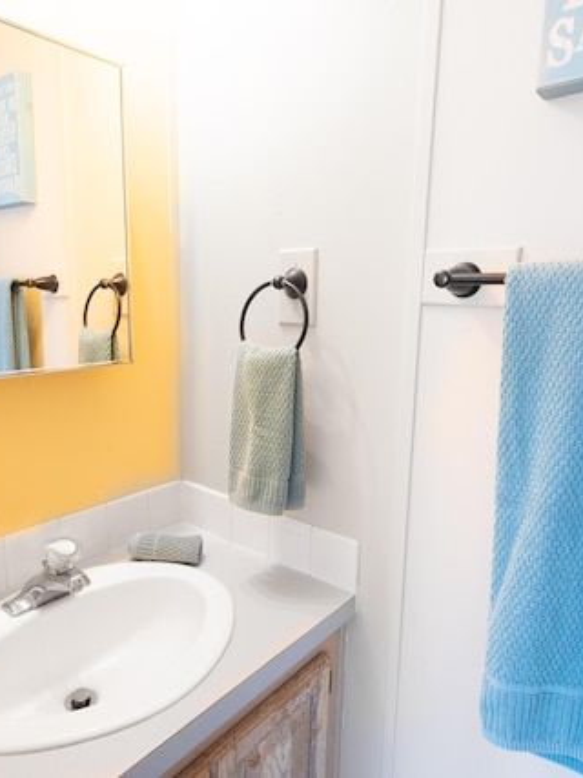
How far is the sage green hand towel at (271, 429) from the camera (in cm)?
94.1
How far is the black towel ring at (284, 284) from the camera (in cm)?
97.4
